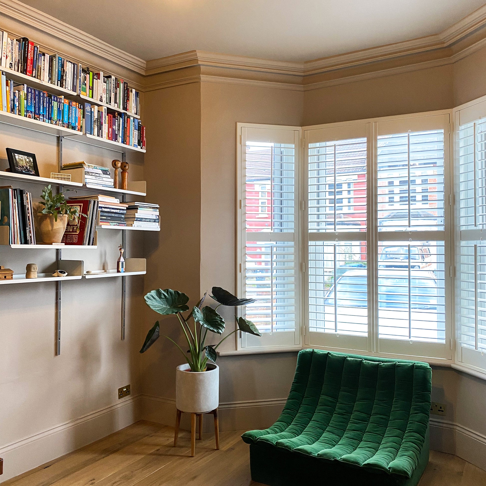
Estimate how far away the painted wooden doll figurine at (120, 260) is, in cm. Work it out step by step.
Edge pixels: (121, 245), (120, 272)
True span ~ 20.1 cm
Apparent span = sqrt((121 - 120)**2 + (272 - 245)**2) = 27 px
Focal length ~ 430 px
Distance = focal length * true span / apparent span = 430 * 20.1 / 27 = 320.1 cm
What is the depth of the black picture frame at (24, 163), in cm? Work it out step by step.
Edge pixels: (6, 148), (39, 176)
True span ~ 25.3 cm
Apparent span = sqrt((39 - 6)**2 + (176 - 148)**2) = 43 px
Distance = focal length * true span / apparent span = 430 * 25.3 / 43 = 253.0 cm
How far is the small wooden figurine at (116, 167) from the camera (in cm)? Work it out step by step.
Edge pixels: (117, 159), (114, 187)
True span ~ 20.8 cm
Apparent span = sqrt((117 - 114)**2 + (187 - 159)**2) = 28 px
Distance = focal length * true span / apparent span = 430 * 20.8 / 28 = 319.4 cm
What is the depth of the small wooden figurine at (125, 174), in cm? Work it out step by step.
Edge pixels: (125, 161), (123, 189)
True span ~ 20.6 cm
Apparent span = sqrt((125 - 123)**2 + (189 - 161)**2) = 28 px
Distance = focal length * true span / apparent span = 430 * 20.6 / 28 = 316.4 cm
